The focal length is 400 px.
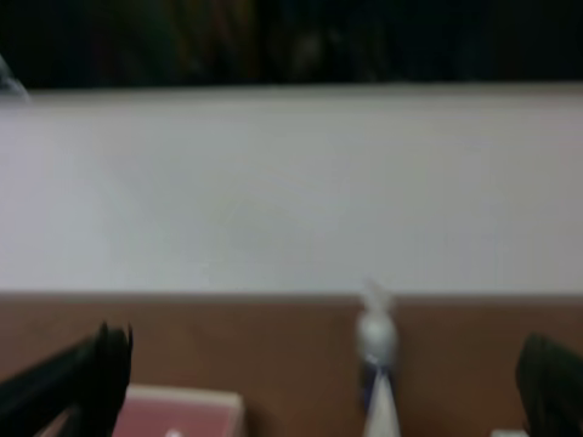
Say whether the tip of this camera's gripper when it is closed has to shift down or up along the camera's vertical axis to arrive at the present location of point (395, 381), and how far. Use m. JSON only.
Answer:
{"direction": "down", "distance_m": 0.203}

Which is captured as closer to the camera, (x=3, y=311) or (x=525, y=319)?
(x=525, y=319)

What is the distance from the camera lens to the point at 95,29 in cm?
62.9

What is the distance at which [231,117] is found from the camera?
2.047ft

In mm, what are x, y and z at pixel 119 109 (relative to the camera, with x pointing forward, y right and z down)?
(647, -272, -173)

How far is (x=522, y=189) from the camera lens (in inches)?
24.56

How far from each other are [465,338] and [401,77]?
43.4 cm

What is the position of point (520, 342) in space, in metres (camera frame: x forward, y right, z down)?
(0.610, 0.372, 0.202)

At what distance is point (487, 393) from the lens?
52.8cm

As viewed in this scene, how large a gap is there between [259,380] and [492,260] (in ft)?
1.48

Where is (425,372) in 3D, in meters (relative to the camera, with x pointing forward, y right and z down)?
(0.573, 0.200, 0.229)

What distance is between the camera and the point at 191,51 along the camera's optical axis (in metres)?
0.62

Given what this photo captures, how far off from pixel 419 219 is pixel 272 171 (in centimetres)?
26.1

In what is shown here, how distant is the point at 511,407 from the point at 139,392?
47.8 centimetres

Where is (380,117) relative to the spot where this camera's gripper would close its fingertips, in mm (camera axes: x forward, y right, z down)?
(502, 131, -190)

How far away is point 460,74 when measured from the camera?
1.884ft

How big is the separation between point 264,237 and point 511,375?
44.5 centimetres

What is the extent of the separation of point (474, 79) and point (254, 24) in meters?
0.34

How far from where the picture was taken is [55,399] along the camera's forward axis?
7.3cm

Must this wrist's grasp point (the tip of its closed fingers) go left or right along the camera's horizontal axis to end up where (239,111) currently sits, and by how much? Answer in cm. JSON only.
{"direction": "left", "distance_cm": 8.6}

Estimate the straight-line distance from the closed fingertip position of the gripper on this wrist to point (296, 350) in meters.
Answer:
0.57

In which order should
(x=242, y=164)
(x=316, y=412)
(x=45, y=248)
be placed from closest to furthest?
(x=316, y=412) < (x=242, y=164) < (x=45, y=248)

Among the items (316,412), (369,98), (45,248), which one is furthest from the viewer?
(45,248)

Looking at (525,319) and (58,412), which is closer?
(58,412)

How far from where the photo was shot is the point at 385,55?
581mm

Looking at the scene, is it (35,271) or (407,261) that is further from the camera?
(35,271)

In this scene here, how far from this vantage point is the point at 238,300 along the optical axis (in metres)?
0.77
